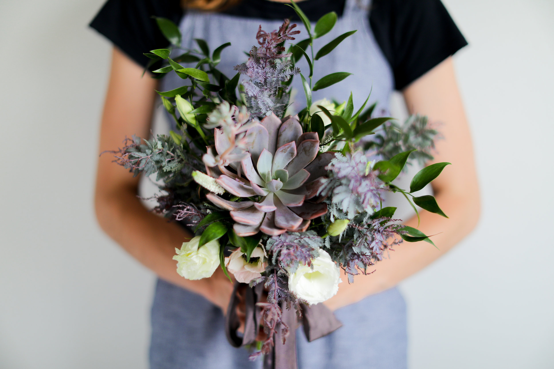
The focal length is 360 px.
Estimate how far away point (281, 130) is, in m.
0.404
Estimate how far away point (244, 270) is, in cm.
41.6
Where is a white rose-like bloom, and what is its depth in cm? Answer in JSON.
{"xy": [316, 279], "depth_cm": 40.2}
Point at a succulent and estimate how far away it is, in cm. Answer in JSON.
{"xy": [275, 179], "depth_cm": 40.7}
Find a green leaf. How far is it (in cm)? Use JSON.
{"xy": [332, 45], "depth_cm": 43.7}
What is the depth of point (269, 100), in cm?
39.8
